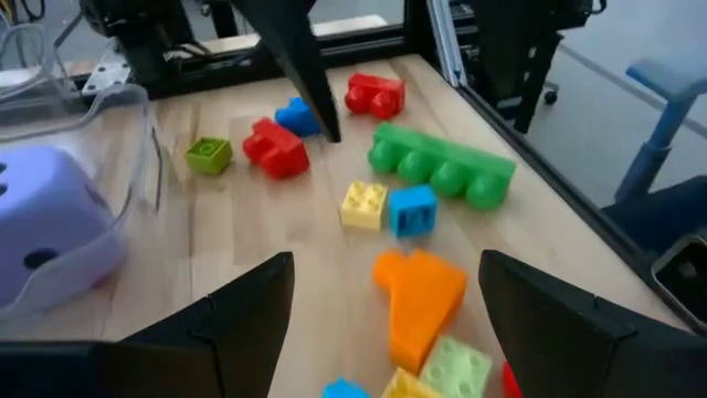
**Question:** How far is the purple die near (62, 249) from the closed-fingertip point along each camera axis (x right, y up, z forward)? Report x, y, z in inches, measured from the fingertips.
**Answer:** (-7.9, -0.4, 4.8)

